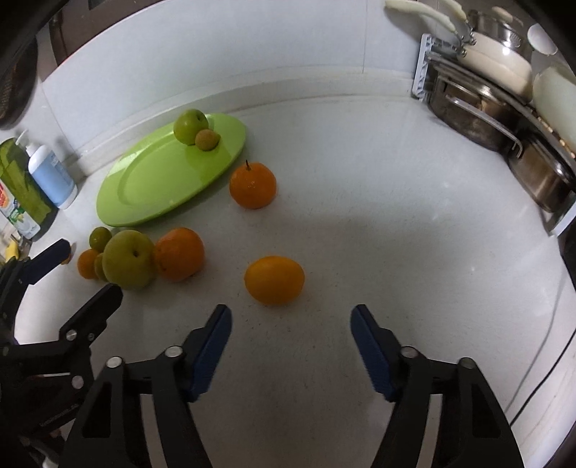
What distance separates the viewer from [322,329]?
14.0 cm

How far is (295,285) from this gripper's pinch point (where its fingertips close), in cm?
1.4

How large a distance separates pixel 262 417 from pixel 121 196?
0.285 m

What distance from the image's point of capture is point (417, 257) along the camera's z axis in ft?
0.535

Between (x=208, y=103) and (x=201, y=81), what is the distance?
0.044m

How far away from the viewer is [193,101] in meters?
0.283

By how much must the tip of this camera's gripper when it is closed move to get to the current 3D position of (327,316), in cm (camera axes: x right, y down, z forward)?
(2.3, 1.0, 1.5)

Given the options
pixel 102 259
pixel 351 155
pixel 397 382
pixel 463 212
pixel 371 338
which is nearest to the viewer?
pixel 397 382

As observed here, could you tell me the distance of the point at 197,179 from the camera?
0.687 ft

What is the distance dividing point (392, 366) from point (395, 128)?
0.330m

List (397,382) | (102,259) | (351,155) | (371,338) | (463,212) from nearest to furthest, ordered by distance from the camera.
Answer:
(397,382), (371,338), (102,259), (463,212), (351,155)

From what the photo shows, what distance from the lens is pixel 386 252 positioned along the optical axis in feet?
0.549

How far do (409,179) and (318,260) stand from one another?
5.74 inches

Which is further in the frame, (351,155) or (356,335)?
(351,155)

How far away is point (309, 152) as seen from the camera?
0.790 ft

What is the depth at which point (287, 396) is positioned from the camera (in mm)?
117

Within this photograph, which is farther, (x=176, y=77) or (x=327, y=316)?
(x=176, y=77)

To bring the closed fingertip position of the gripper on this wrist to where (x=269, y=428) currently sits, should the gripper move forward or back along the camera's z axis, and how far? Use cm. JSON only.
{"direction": "back", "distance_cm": 2.4}

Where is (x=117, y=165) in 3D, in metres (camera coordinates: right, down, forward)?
(-0.267, -0.127, 0.246)

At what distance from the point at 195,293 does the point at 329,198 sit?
142mm

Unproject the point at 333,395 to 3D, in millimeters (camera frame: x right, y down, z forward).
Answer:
(27, 93, 116)

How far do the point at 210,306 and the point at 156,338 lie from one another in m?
0.055

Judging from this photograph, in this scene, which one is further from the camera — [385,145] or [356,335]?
[385,145]

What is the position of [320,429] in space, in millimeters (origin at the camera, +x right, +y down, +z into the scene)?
(18, 114, 104)

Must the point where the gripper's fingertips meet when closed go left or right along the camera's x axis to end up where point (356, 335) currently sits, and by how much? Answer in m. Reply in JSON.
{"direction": "right", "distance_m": 0.032}

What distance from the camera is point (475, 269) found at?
0.497 ft

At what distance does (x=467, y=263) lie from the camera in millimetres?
156
